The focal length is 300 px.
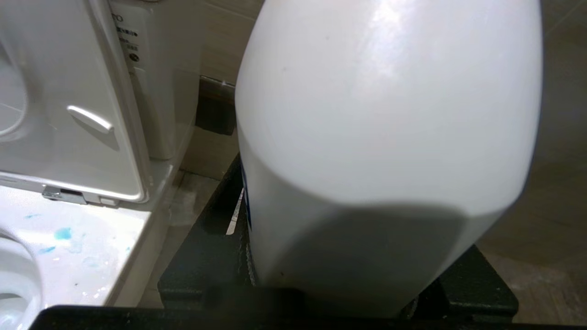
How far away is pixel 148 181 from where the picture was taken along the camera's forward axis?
41.2 centimetres

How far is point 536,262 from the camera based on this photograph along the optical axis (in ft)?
3.394

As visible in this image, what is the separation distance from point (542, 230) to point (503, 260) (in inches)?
7.74

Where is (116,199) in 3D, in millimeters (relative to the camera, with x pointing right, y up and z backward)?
(-262, -50, -431)

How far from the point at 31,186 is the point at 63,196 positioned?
0.143ft

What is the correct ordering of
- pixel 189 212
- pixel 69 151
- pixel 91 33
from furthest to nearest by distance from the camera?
pixel 189 212 → pixel 69 151 → pixel 91 33

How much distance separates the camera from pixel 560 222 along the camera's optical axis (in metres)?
0.872

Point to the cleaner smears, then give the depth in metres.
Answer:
[62,233], 0.412 metres

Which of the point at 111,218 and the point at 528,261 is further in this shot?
the point at 528,261

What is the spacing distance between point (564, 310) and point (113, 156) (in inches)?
54.50

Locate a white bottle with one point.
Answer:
(385, 115)

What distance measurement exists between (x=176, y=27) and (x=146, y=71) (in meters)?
0.074

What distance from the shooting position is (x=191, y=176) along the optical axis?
1.007 metres

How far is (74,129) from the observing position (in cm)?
33.7

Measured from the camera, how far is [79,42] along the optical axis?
26.6 cm

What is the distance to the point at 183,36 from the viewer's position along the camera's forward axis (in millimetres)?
400

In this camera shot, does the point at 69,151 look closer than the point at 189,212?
Yes

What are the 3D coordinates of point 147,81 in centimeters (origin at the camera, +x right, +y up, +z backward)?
(-17.4, 10.0, -34.8)

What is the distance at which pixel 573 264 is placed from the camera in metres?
1.006
